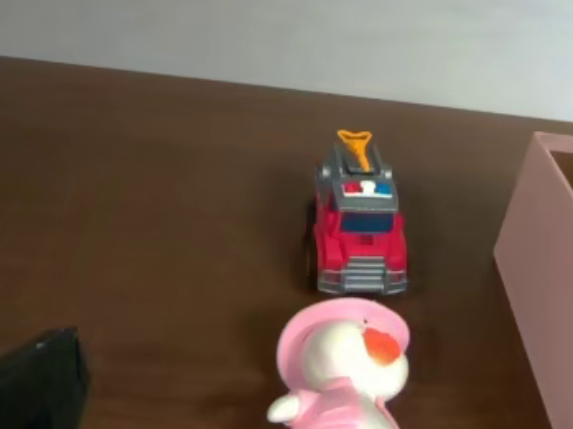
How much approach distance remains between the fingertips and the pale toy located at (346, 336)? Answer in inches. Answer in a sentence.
The fingertips would come level with the pale toy located at (346, 336) after a forward move of 4.7 inches.
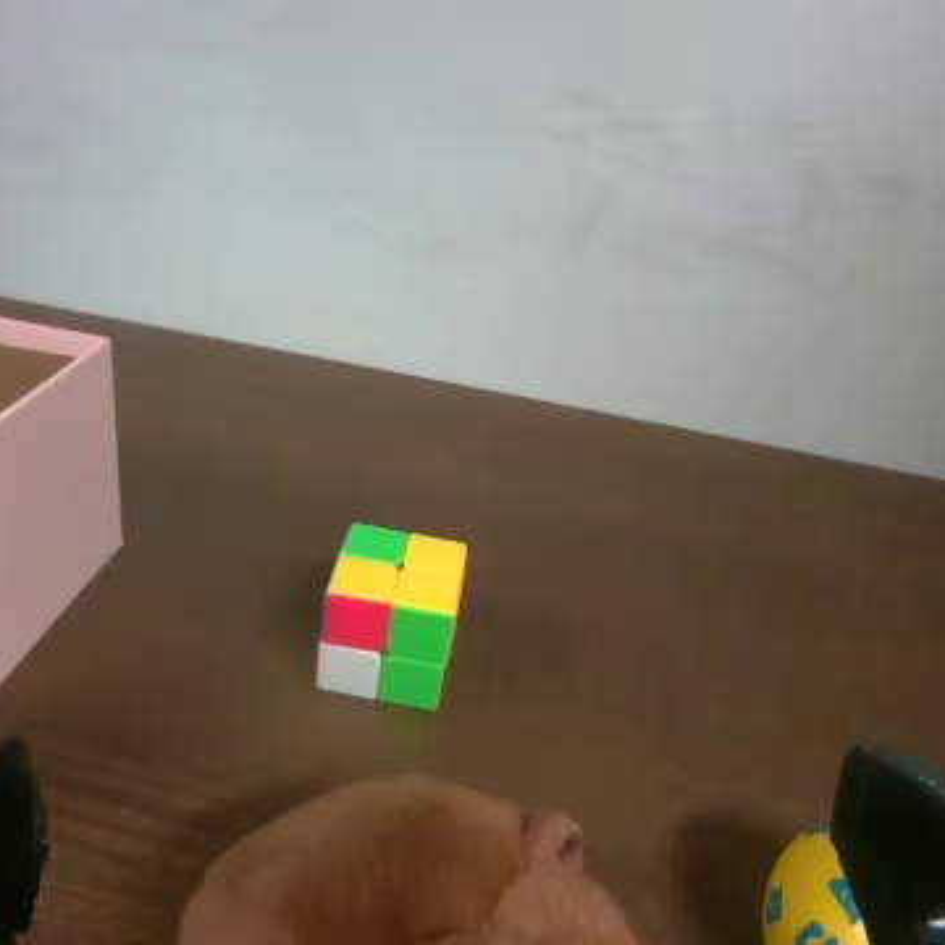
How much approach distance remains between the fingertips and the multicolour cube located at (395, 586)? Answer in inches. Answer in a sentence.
The fingertips would come level with the multicolour cube located at (395, 586) after a forward move of 8.1 inches.
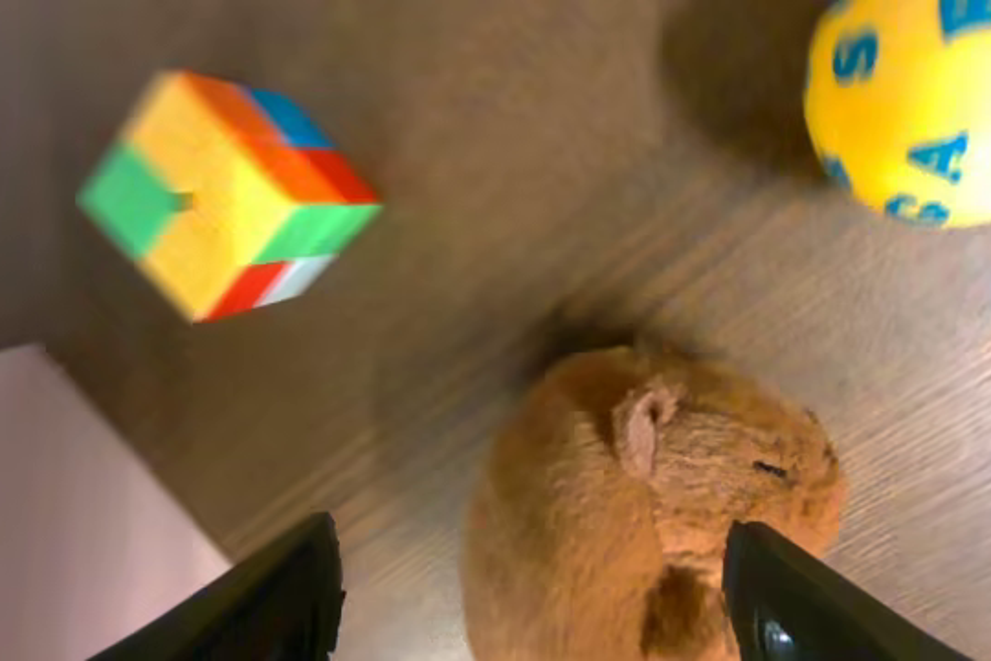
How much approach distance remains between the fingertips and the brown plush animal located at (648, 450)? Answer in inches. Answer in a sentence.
The fingertips would come level with the brown plush animal located at (648, 450) after a forward move of 1.6 inches.
